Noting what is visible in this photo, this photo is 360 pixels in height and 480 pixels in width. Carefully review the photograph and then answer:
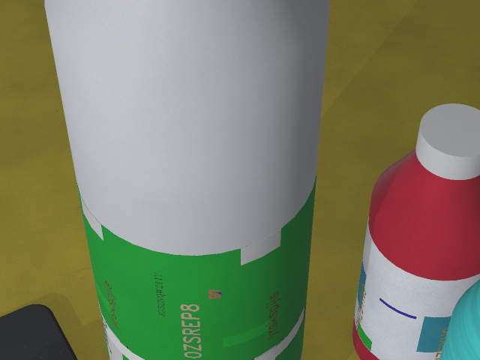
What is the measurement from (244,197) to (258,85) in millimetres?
46

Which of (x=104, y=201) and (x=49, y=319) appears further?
(x=49, y=319)

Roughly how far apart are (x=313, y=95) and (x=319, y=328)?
0.699ft

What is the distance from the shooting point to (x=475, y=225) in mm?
396

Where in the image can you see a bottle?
[421,241]

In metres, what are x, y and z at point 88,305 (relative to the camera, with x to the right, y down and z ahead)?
(-0.078, 0.065, 0.506)

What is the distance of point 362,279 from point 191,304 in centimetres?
12.4

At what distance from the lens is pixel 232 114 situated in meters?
0.286

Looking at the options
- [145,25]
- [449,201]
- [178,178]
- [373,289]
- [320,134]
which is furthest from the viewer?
[320,134]

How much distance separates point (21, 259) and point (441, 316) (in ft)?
0.747

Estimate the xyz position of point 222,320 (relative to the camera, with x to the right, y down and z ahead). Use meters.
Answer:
(-0.006, 0.051, 0.360)

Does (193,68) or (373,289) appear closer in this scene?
(193,68)

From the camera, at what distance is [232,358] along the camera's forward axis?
1.249ft

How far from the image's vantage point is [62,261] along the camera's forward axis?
0.526 meters

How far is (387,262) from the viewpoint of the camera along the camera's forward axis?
41.7 cm

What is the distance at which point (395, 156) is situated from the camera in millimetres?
578

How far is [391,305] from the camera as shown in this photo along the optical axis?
0.434m

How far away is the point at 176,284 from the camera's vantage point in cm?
34.3
